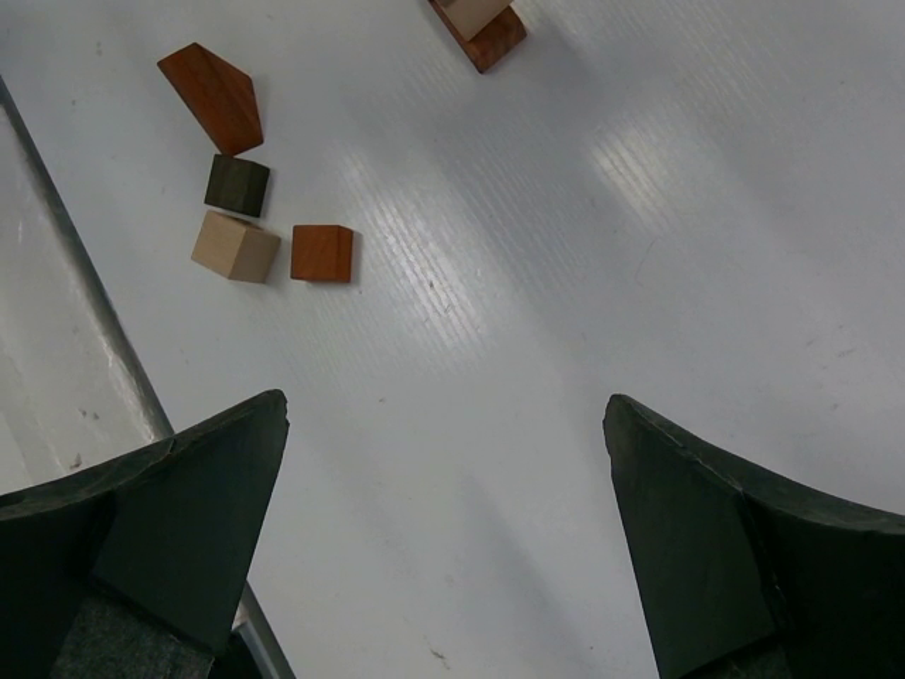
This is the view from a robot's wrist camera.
(1) In the photo, do the fingertips sit to the right or to the left of the tan cube located at x=234, y=248?
Solution: right
(2) In this wrist photo, which way must the dark cube located at x=236, y=184 be shifted sideways to sit at the horizontal centre?
Solution: right
(3) Would a 9.6 in advance along the gripper axis move the fingertips beyond the level of the dark cube located at x=236, y=184?
Solution: yes
